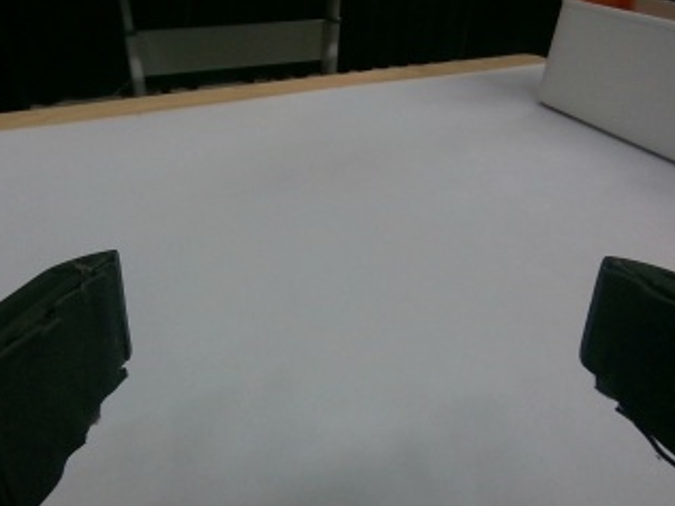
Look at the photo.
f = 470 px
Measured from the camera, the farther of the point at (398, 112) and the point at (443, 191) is the point at (398, 112).
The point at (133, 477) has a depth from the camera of 5.9 inches.
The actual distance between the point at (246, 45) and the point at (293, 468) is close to 70.4 inches.
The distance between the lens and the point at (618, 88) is 15.8 inches.
